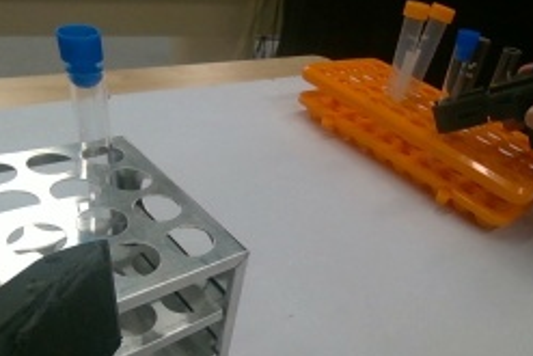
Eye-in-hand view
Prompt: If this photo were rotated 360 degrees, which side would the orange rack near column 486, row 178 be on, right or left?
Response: right

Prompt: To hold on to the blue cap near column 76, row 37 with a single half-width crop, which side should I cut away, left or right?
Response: right

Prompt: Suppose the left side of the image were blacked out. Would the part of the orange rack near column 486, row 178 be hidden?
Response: no

